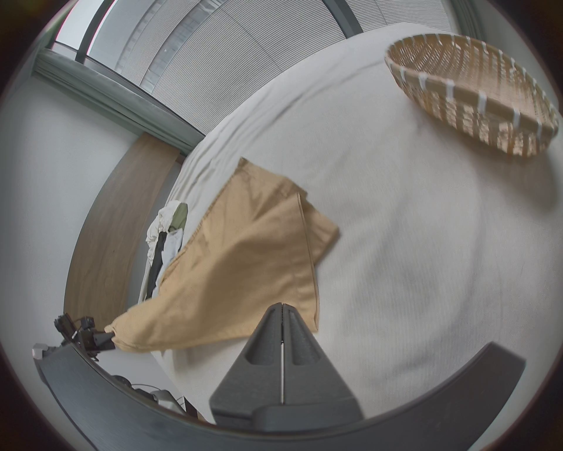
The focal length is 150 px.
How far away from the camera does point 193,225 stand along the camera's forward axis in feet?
1.428

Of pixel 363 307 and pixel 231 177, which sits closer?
pixel 363 307

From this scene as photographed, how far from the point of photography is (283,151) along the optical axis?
11.54 inches

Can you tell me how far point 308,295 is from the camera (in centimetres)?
15.3

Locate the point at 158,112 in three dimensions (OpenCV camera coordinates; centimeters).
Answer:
(-91.7, -85.2, 77.1)

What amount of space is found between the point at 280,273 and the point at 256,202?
151 millimetres

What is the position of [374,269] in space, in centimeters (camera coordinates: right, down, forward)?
(8.8, 4.1, 12.5)

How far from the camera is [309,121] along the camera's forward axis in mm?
283

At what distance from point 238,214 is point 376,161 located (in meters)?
0.254

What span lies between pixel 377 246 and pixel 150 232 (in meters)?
0.814

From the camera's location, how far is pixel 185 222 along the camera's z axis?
0.505 metres

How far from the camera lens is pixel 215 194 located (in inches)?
16.46

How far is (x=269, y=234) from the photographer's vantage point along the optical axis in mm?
161

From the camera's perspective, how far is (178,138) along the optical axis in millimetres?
1001

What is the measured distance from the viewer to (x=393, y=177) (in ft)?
0.468

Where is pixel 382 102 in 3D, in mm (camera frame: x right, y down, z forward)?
(180, -215, 186)

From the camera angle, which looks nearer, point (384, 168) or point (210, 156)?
point (384, 168)

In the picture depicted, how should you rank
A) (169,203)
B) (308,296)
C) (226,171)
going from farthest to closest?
(169,203), (226,171), (308,296)

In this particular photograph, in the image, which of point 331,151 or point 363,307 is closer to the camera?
point 363,307

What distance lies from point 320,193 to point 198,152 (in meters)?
1.062

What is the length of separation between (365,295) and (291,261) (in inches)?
3.23

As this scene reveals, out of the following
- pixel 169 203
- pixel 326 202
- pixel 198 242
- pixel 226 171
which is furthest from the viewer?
pixel 169 203
